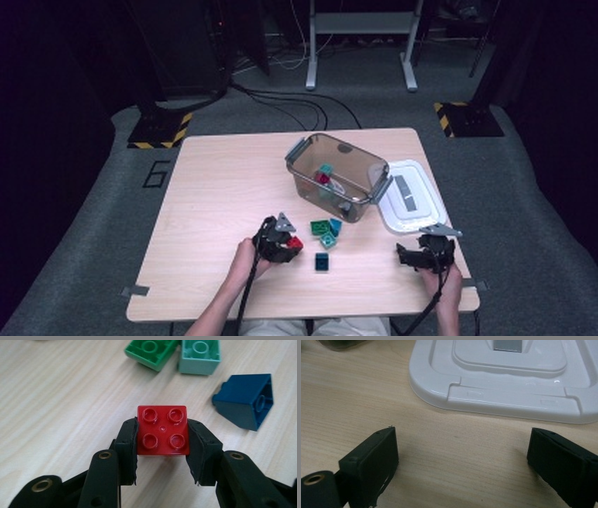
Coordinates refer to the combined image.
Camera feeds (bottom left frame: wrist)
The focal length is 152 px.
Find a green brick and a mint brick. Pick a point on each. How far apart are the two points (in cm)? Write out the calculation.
Green brick: pixel (150, 352), depth ≈ 12.8 cm
Mint brick: pixel (199, 354), depth ≈ 12.9 cm
Gap across the image ≈ 4.2 cm
Depth gap = 12.9 - 12.8 = 0.1 cm
Distance = √(gap across the image² + depth gap²) = √(4.2² + 0.1²) = 4.2 cm
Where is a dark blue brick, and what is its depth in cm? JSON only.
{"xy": [246, 400], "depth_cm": 10.6}
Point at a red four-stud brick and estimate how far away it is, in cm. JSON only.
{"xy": [163, 430], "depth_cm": 9.0}
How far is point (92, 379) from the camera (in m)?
0.15
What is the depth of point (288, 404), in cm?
13.6
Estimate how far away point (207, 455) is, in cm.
7.2
